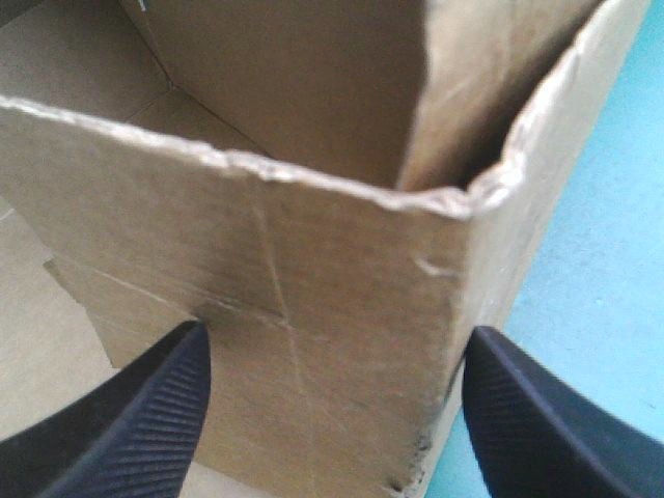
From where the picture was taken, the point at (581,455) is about 7.0 cm away.
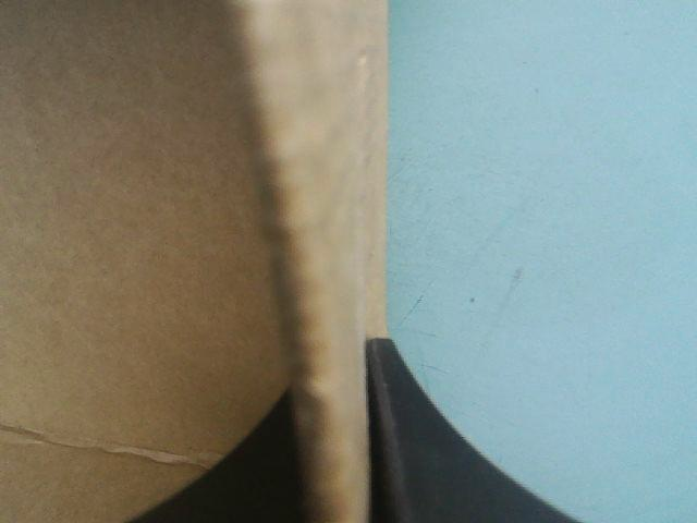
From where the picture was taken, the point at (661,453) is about 35.2 cm away.
